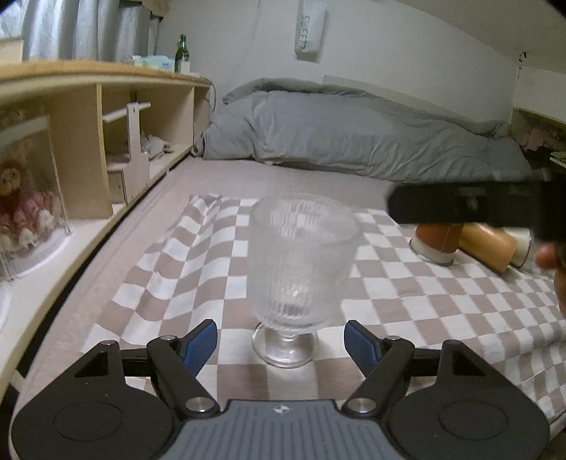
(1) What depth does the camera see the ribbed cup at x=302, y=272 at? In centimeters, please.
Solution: 15.7 centimeters
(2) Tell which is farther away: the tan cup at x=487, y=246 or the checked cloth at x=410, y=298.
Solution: the tan cup
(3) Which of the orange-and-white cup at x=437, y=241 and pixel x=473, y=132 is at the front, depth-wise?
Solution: the orange-and-white cup at x=437, y=241
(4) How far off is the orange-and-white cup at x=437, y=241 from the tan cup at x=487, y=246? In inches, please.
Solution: 4.6 inches
